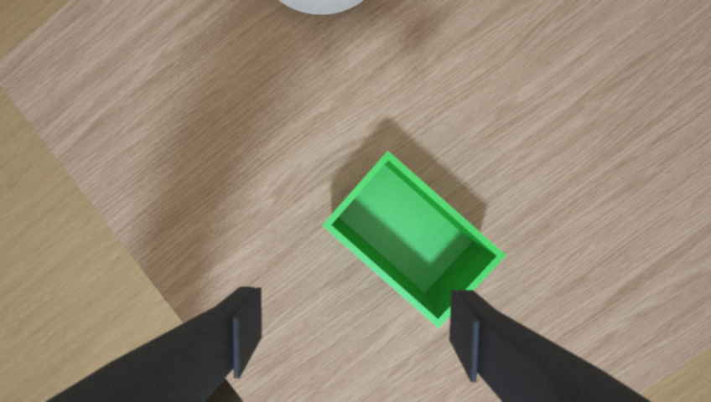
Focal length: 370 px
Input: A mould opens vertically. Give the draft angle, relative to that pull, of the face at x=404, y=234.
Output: approx. 90 degrees
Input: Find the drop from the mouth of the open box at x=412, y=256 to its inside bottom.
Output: approx. 10 cm
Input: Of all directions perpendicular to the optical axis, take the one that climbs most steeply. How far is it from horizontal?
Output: approx. 3 degrees
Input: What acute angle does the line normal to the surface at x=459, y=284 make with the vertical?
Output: approx. 90 degrees
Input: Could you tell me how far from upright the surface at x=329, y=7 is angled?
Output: approx. 62 degrees
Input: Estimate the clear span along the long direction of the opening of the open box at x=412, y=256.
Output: approx. 15 cm
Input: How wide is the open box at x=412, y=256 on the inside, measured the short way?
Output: approx. 9 cm
